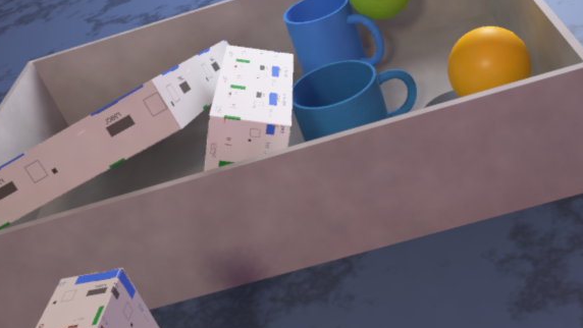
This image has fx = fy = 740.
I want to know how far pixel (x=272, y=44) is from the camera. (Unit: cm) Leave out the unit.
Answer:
96.0
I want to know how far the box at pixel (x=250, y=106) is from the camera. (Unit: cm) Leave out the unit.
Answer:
63.3
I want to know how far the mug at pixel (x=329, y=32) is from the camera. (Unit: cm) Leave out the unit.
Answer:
84.0
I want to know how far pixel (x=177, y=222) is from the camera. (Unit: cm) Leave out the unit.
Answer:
62.4
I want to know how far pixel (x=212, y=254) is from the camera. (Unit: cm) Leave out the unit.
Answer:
64.3
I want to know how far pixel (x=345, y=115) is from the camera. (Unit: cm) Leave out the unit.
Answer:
70.5
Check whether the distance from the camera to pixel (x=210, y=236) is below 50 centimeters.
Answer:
No.
